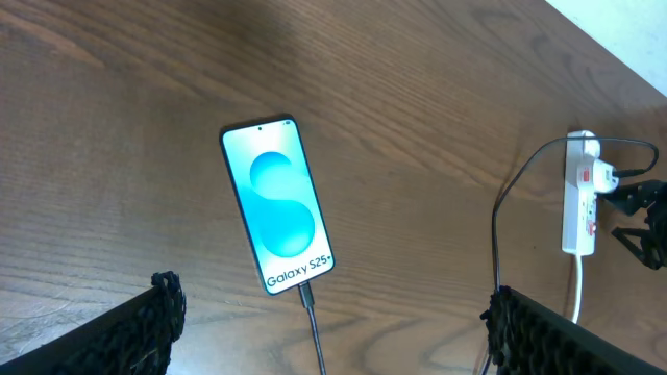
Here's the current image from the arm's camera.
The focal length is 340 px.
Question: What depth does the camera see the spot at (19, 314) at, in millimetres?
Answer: Its depth is about 233 millimetres.

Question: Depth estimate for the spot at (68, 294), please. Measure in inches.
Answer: Roughly 9.7 inches from the viewpoint.

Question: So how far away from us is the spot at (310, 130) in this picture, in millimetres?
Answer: The camera is 346 millimetres from the spot at (310, 130).

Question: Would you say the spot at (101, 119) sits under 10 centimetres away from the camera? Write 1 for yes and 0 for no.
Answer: 0

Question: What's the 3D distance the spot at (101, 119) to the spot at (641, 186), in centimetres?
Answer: Roughly 68.5 centimetres in a straight line.

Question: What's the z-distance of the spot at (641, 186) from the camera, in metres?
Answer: Around 0.501 metres.

